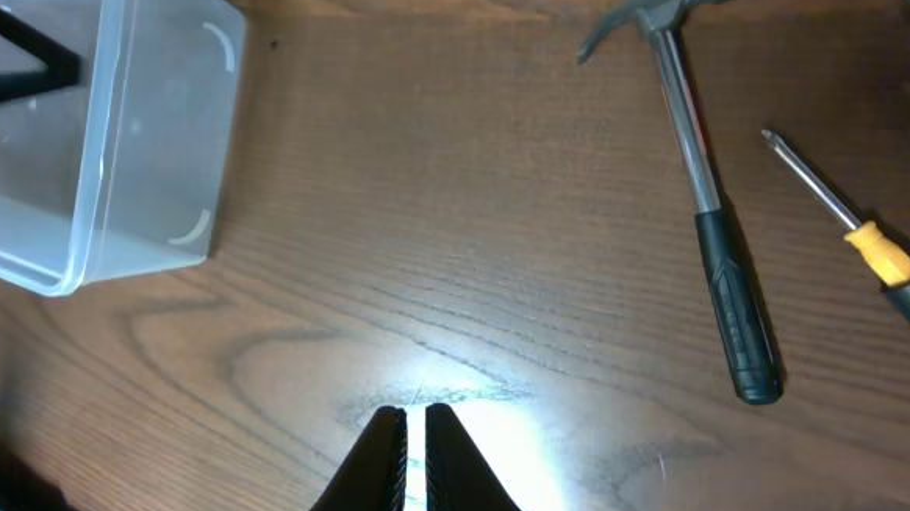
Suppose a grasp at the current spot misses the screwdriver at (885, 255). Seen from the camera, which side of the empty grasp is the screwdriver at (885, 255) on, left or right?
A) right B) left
A
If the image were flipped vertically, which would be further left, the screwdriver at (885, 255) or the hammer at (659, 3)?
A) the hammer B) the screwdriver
A
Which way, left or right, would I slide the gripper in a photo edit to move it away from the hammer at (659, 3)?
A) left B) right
A
